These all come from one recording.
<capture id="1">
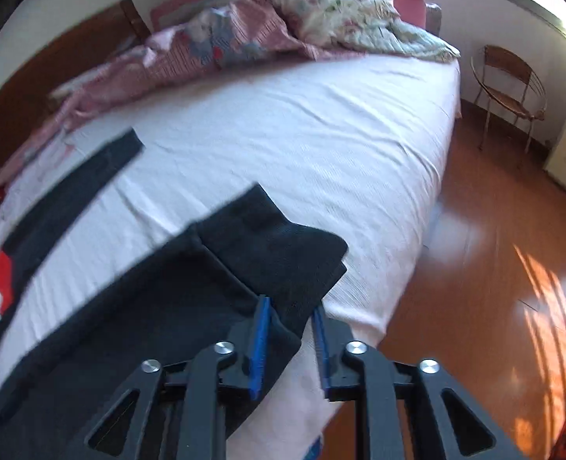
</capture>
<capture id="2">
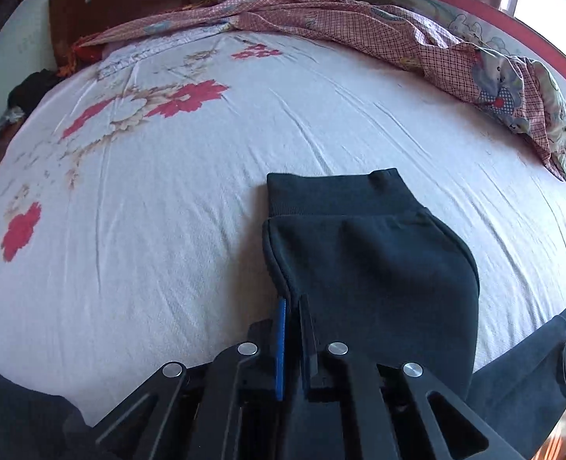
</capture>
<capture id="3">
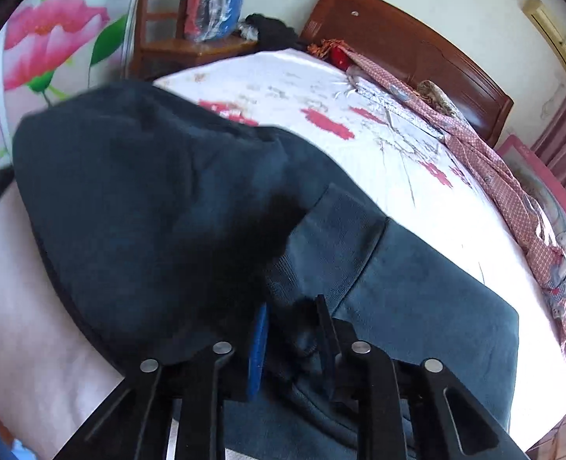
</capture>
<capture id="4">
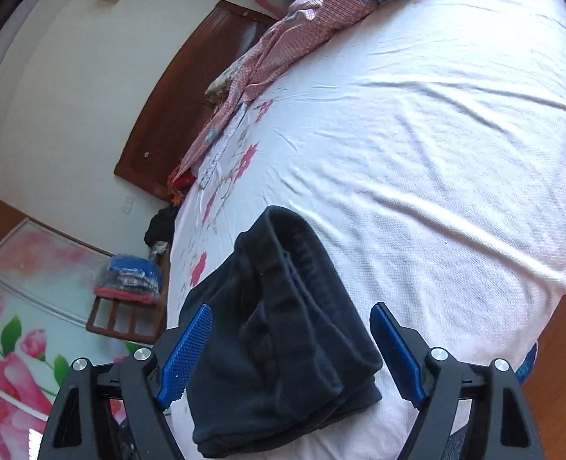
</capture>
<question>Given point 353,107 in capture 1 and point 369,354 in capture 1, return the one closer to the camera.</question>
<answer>point 369,354 in capture 1</answer>
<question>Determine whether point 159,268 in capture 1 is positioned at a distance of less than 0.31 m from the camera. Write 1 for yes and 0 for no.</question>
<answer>1</answer>
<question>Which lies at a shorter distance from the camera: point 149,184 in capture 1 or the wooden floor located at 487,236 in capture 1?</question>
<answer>point 149,184 in capture 1</answer>
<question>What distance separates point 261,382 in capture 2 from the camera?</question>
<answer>0.061 m</answer>
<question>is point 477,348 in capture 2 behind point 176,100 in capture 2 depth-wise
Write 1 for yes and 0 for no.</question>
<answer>0</answer>
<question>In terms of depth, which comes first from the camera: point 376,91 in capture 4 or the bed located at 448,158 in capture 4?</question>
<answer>the bed located at 448,158 in capture 4</answer>
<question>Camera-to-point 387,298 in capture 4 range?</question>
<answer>0.156 m</answer>
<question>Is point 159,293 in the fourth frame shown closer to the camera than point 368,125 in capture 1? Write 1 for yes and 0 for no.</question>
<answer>0</answer>
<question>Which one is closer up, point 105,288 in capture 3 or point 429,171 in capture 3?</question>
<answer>point 105,288 in capture 3</answer>
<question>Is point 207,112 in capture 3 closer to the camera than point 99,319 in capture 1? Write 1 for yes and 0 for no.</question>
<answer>0</answer>
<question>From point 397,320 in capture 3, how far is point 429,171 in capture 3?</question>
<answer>0.479 m</answer>
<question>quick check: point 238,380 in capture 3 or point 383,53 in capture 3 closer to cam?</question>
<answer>point 238,380 in capture 3</answer>
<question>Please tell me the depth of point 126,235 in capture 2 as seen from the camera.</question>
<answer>0.164 m</answer>
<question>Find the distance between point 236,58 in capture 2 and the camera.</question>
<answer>0.369 m</answer>
